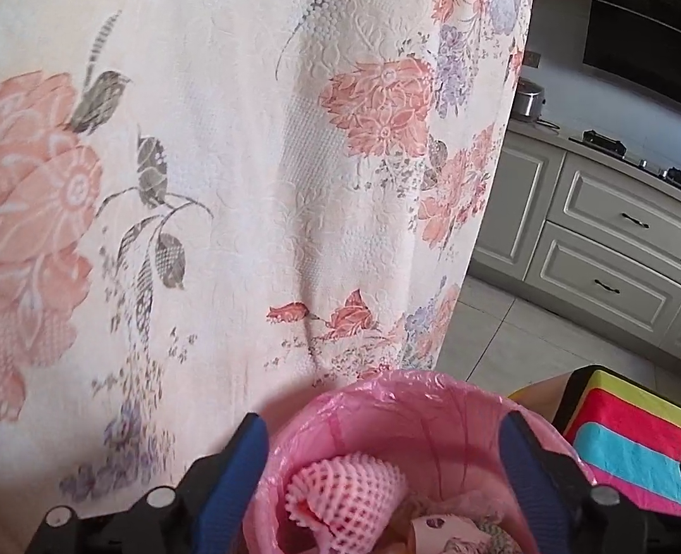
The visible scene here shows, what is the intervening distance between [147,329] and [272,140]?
0.363 feet

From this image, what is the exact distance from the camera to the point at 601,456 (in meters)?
0.313

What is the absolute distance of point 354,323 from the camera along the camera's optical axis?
301 mm

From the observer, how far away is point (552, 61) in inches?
63.83

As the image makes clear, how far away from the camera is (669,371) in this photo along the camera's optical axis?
1318mm

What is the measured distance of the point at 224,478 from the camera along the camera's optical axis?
0.085m

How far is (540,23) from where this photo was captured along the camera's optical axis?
61.89 inches

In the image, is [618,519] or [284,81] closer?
[618,519]

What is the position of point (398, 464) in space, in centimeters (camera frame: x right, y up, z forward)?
(5.4, -18.4, 35.0)

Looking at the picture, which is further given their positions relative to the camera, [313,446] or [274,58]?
[313,446]

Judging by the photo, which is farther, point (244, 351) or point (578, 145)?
point (578, 145)

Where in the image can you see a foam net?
(348,496)

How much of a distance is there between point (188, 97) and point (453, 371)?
129.6cm

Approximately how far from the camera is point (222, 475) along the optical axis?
8.6 centimetres

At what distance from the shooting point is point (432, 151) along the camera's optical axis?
0.335 m

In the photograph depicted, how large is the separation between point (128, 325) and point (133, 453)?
4.9 cm

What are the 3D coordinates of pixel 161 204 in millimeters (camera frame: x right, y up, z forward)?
(-77, 32, 153)

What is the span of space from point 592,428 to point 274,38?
18.21 inches

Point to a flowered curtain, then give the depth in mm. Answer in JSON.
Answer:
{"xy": [164, 188], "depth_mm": 152}
